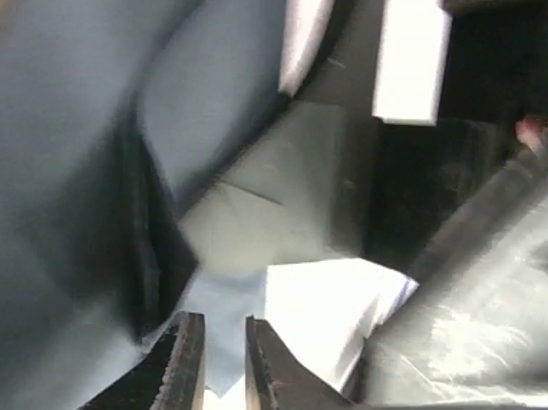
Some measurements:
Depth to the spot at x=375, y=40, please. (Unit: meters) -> 0.194
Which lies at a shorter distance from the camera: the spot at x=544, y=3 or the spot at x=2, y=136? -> spot at x=2, y=136
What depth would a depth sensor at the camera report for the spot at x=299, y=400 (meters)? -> 0.086
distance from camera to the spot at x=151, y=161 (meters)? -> 0.145
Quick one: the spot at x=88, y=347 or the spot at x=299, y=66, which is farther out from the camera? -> spot at x=299, y=66
